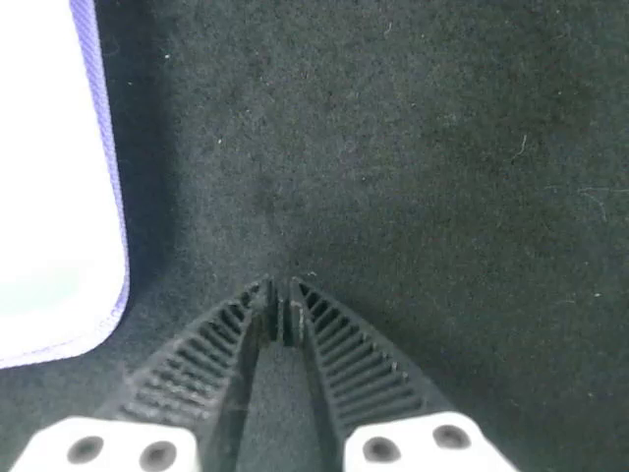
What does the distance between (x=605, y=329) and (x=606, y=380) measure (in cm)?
1.5

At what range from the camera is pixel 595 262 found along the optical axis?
139 mm

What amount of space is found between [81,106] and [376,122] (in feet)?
0.321

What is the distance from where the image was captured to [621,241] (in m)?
0.140

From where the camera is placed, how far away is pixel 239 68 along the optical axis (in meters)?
0.147

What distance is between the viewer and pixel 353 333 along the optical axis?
108mm

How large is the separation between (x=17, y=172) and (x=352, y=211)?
4.35 inches

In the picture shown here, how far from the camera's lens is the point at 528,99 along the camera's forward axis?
143 mm

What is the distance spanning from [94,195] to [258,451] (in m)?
0.098

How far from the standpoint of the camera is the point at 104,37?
0.492 ft

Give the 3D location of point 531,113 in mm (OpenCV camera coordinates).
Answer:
(71, -37, 142)

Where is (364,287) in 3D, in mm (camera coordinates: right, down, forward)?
(18, 18, 141)

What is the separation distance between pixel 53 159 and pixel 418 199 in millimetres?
119

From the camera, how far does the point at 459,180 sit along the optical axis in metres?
0.142

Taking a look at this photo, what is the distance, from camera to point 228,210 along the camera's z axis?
0.145 m

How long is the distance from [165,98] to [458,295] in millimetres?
114

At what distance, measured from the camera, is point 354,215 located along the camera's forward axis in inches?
5.62

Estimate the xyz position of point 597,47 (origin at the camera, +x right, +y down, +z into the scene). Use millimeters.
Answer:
(93, -59, 143)
